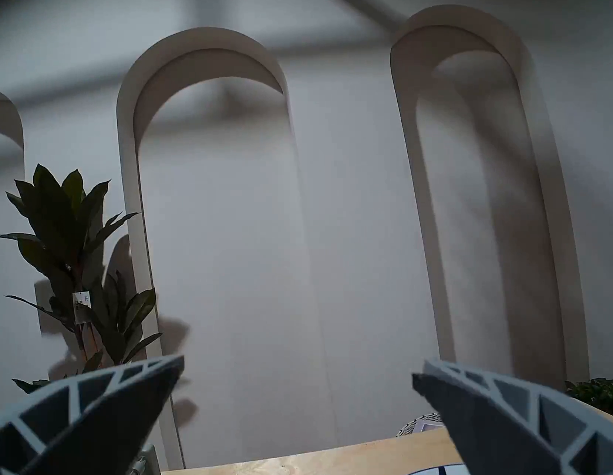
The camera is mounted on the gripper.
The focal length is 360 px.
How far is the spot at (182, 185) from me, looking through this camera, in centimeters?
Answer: 177 cm.
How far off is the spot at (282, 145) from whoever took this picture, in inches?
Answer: 71 in.
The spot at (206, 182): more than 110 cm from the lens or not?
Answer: Yes.
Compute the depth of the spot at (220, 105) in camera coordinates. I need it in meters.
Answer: 1.82 m.
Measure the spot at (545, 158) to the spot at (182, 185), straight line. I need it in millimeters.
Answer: 1859 mm.
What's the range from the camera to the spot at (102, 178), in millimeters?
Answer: 1562 mm.
